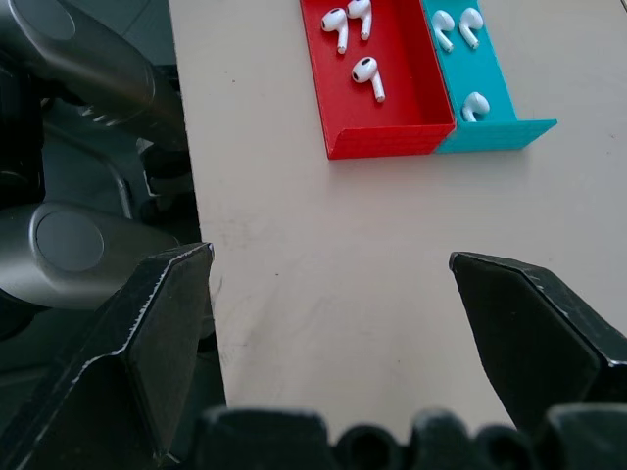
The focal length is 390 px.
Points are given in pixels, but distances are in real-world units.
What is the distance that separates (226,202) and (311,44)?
129 millimetres

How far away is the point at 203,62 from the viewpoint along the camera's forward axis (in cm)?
25.1

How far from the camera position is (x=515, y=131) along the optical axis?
0.246 metres

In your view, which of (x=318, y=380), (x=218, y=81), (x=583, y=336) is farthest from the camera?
(x=218, y=81)

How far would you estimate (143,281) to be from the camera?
7.0 cm

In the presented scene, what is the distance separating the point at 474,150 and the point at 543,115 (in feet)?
0.238

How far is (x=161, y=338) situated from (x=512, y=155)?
10.55 inches

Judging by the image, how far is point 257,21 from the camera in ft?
0.886

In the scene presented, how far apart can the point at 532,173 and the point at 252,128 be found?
0.190 meters

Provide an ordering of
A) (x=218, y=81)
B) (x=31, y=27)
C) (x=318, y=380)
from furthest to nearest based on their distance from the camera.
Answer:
1. (x=31, y=27)
2. (x=218, y=81)
3. (x=318, y=380)

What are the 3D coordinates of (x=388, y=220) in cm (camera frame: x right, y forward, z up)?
(4.8, 23.4, 0.8)

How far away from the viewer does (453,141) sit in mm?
244

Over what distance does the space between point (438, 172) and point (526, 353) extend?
193 mm

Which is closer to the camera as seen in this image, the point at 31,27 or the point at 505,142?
the point at 505,142

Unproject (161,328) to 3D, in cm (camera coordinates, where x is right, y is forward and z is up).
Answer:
(-2.6, 6.7, -1.7)

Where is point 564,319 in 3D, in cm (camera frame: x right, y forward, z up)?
(4.3, 6.4, -1.4)

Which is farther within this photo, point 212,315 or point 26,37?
point 26,37

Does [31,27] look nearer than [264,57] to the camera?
No

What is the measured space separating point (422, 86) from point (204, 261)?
0.217 m

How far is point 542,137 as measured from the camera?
0.275 m

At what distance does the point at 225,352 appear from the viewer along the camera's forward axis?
0.197m

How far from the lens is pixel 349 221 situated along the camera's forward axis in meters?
0.231

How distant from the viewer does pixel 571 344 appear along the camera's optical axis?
0.204 feet
